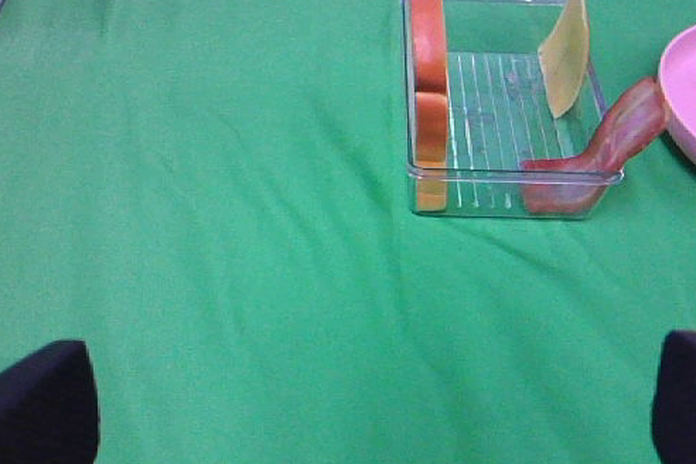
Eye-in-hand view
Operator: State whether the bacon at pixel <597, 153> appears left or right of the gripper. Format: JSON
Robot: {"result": "right"}
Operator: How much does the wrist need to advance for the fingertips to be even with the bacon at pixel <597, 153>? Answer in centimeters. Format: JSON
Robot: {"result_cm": 31.8}
